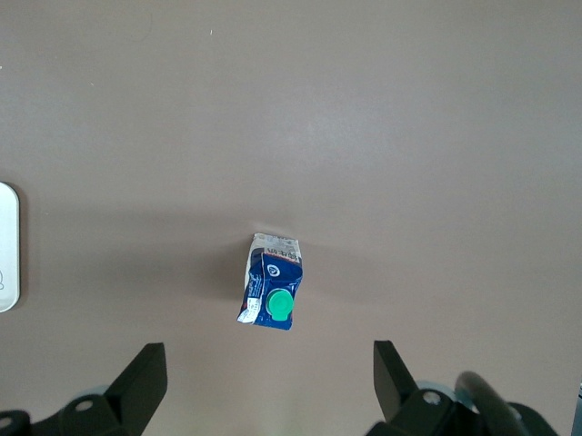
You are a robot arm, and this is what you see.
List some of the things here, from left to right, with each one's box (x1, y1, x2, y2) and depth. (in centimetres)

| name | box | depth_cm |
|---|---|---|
| white plastic object | [0, 183, 20, 312] | 56.3 |
| blue milk carton | [237, 233, 303, 330] | 43.3 |

